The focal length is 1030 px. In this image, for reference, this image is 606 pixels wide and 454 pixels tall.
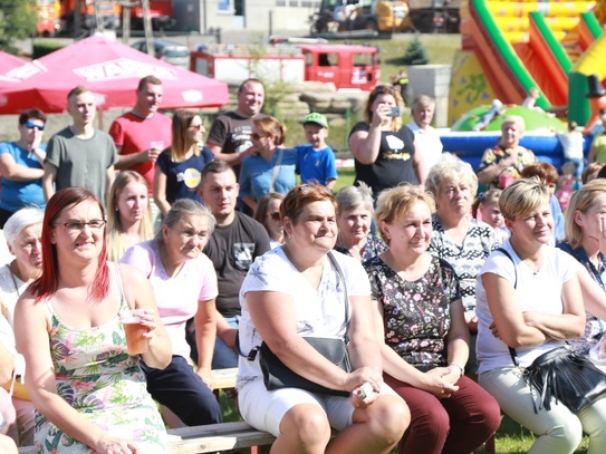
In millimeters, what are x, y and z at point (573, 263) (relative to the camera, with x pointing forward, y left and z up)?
(4652, -1219, -166)

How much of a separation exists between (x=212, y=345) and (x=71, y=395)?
4.58ft

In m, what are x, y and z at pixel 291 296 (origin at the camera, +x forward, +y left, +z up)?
(4.06, 0.04, -0.27)

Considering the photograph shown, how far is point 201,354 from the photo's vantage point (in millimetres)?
5033

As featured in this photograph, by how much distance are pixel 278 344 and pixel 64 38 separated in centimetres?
4010

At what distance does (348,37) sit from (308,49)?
11243mm

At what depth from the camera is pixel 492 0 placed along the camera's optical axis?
19288 millimetres

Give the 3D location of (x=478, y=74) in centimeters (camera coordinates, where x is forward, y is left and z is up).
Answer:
(1925, -329, 287)

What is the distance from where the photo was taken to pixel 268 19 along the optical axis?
155 ft

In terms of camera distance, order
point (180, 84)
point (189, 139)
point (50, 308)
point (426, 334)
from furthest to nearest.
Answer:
point (180, 84)
point (189, 139)
point (426, 334)
point (50, 308)

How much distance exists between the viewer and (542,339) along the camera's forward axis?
4.46 m

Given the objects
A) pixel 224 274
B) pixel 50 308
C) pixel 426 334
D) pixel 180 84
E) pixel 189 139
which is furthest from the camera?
pixel 180 84

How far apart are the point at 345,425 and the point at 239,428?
1.49 ft

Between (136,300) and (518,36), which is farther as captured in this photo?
(518,36)

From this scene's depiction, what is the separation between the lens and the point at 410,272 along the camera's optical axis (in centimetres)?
452

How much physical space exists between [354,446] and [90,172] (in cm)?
398

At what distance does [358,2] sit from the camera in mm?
44712

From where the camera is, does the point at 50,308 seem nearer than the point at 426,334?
Yes

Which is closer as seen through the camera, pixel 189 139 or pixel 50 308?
pixel 50 308

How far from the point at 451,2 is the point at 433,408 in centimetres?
4220

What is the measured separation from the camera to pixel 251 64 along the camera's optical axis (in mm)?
28583

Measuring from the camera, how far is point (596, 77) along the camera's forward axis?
15432 millimetres

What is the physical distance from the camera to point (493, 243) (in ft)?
17.8
